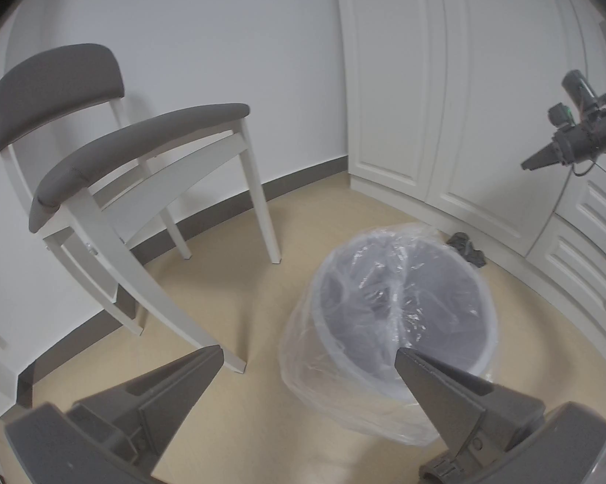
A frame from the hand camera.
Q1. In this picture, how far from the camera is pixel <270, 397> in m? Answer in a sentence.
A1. The distance from the camera to pixel <270, 397> is 0.306 m.

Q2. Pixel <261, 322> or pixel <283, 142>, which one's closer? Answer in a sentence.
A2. Depth-wise, of pixel <283, 142> and pixel <261, 322>, the nearer is pixel <261, 322>.

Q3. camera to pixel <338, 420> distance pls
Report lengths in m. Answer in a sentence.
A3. In this image, the depth of pixel <338, 420> is roughly 0.260 m.

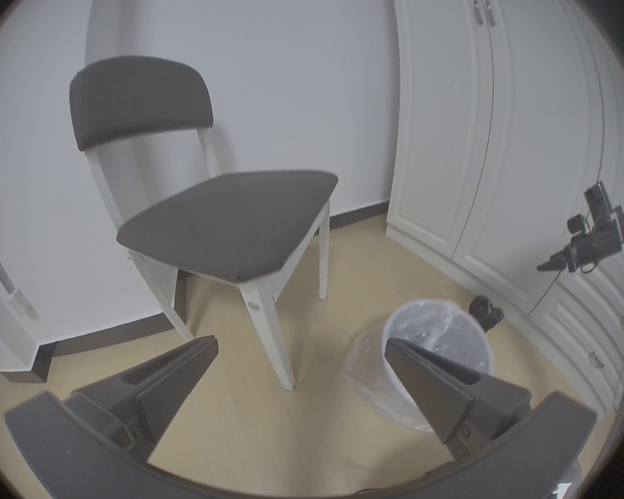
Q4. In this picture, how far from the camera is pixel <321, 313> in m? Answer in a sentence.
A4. The distance from the camera to pixel <321, 313> is 0.625 m.

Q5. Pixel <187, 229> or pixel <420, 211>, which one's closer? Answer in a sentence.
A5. Depth-wise, of pixel <420, 211> and pixel <187, 229>, the nearer is pixel <187, 229>.

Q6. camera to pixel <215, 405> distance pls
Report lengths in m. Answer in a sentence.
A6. In this image, the depth of pixel <215, 405> is roughly 0.357 m.

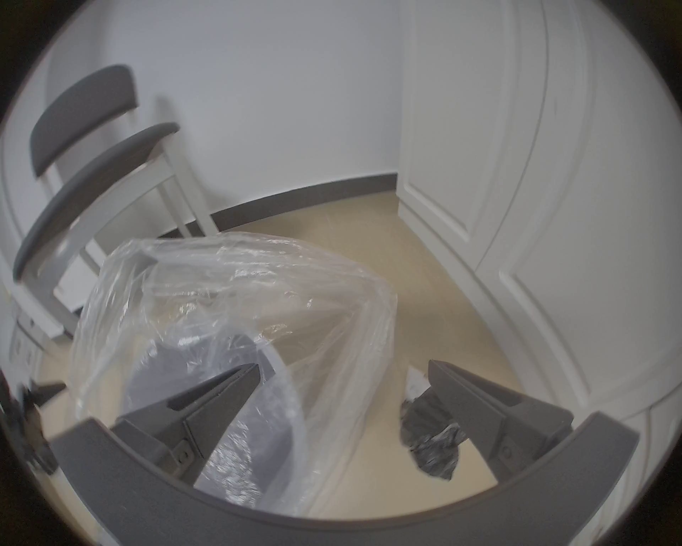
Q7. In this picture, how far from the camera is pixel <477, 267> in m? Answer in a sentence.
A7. The distance from the camera to pixel <477, 267> is 0.349 m.

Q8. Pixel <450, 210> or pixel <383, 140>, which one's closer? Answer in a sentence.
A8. Depth-wise, of pixel <383, 140> and pixel <450, 210>, the nearer is pixel <450, 210>.

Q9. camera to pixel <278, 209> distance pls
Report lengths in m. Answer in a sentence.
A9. In this image, the depth of pixel <278, 209> is roughly 0.747 m.

